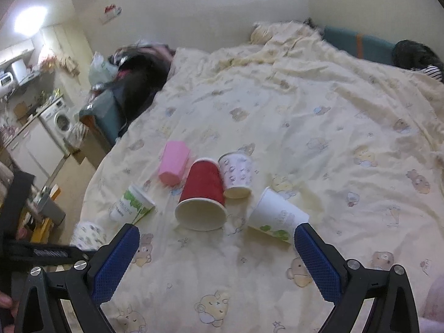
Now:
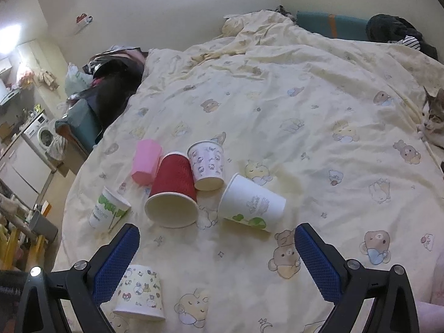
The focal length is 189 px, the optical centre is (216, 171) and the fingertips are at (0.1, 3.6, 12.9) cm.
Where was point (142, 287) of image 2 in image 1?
[163, 285]
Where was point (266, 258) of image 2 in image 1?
[285, 267]
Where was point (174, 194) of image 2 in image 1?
[208, 201]
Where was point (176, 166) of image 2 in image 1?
[207, 172]
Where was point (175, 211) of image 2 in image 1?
[204, 216]
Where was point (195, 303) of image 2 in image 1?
[215, 304]
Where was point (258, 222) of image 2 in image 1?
[282, 233]
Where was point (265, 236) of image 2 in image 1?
[285, 246]
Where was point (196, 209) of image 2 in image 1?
[225, 216]
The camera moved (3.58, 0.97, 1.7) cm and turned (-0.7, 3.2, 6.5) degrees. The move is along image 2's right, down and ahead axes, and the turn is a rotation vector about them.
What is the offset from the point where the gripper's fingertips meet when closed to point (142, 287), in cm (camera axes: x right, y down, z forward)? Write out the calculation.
Match in image 1: (163, 285)
Lens distortion: too large to triangulate
Estimated depth ≈ 20.3 cm
Right of the camera ≈ -9.8 cm
Down from the camera ≈ 15.4 cm
Offset = (right, down, depth) - fingertips = (-9.8, 15.4, 20.3) - (0.1, 3.6, 12.9) = (-9.9, 11.8, 7.4) cm
Would the fingertips close on that exact spot? no
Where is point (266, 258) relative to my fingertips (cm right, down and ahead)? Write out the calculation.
Match in image 1: (285, 267)
Lens distortion: too large to triangulate
Estimated depth ≈ 22.9 cm
Right of the camera ≈ 6.8 cm
Down from the camera ≈ 11.8 cm
Offset = (right, down, depth) - fingertips = (6.8, 11.8, 22.9) - (0.1, 3.6, 12.9) = (6.7, 8.2, 10.0) cm
Would the fingertips close on that exact spot? no
